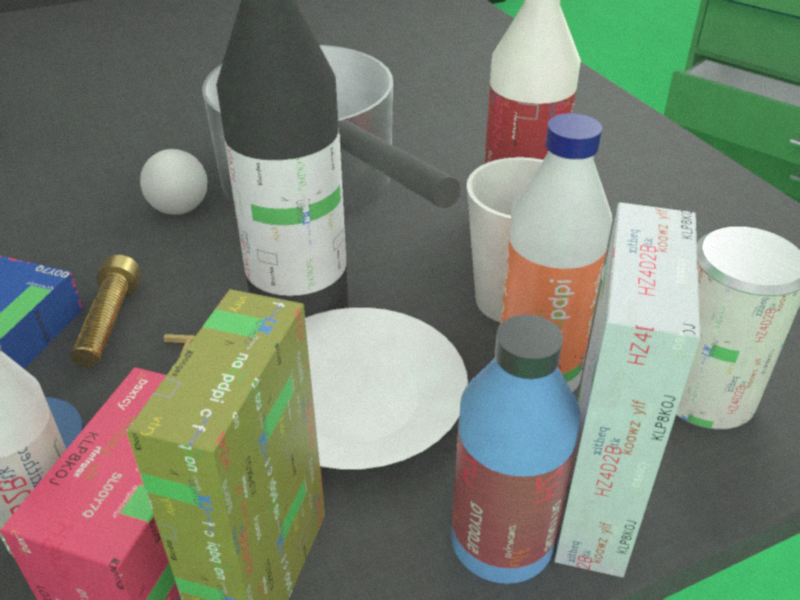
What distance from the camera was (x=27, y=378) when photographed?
40.8 cm

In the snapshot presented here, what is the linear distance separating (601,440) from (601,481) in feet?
0.099

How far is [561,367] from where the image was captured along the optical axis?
53.3 cm

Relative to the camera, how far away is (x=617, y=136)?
2.757ft

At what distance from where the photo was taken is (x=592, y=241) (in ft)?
1.542

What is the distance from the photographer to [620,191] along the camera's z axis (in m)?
0.758

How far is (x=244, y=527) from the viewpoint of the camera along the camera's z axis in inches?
13.95

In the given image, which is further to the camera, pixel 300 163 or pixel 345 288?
pixel 345 288

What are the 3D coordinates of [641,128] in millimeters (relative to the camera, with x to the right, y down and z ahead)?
(256, -182, 854)

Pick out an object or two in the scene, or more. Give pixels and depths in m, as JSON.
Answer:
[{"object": "bottle", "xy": [514, 454], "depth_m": 0.377}]

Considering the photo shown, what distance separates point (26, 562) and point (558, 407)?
27.4 cm

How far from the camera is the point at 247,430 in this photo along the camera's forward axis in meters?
0.337

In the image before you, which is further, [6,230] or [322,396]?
[6,230]

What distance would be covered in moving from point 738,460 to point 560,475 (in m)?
0.179

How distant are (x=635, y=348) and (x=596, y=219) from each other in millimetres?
140

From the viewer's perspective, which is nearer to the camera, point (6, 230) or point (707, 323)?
point (707, 323)

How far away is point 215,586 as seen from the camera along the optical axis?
1.235 feet

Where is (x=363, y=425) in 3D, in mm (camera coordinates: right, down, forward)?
(-24, 83, 531)
